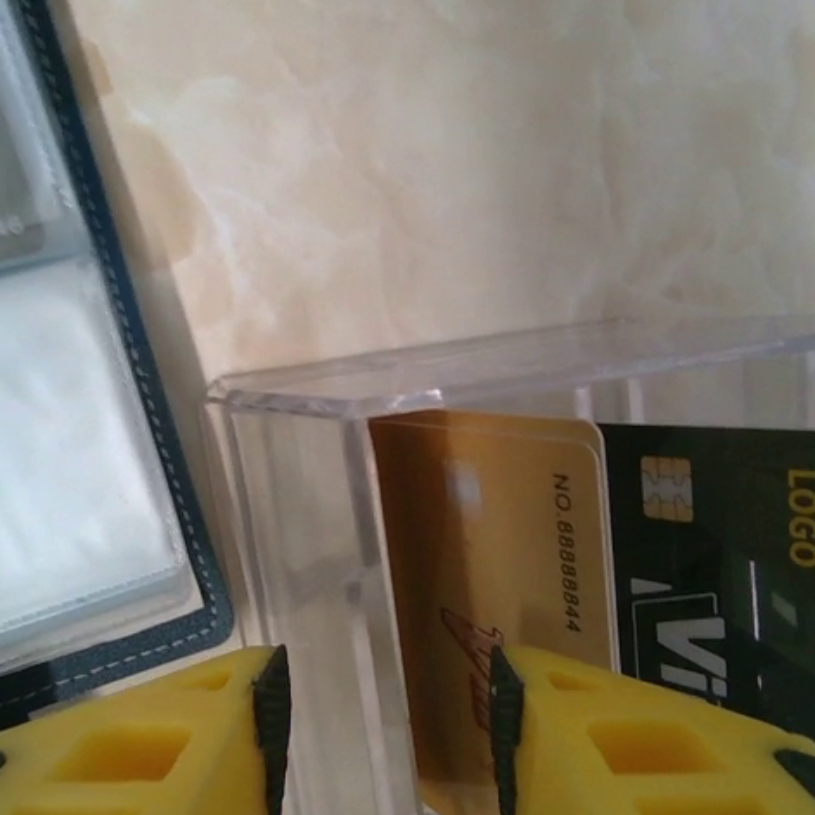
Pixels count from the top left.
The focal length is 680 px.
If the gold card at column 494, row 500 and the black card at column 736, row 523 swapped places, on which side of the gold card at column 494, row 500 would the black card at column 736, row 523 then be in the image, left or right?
left
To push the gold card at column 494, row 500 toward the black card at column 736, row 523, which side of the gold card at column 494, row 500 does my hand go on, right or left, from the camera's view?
left
